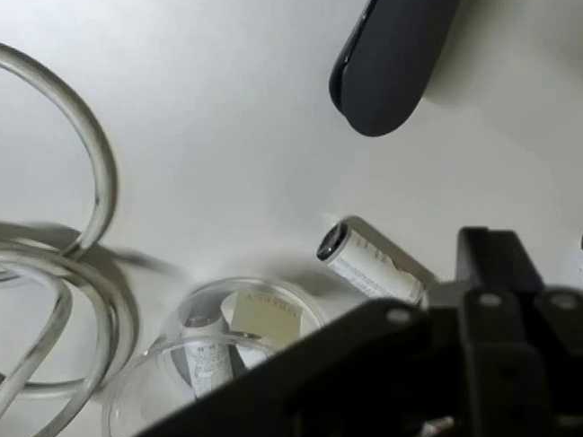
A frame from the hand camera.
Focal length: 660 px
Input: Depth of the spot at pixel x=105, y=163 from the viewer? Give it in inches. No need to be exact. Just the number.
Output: 14
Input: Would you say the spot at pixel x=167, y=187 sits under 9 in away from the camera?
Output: no
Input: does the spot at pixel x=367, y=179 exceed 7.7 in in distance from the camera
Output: yes
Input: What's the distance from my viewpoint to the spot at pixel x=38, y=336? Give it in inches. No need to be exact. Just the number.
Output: 16
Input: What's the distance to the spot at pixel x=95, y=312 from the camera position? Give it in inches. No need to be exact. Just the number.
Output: 15
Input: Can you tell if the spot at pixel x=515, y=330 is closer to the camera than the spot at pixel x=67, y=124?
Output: yes
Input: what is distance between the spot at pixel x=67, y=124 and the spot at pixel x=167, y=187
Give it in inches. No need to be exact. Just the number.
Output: 2
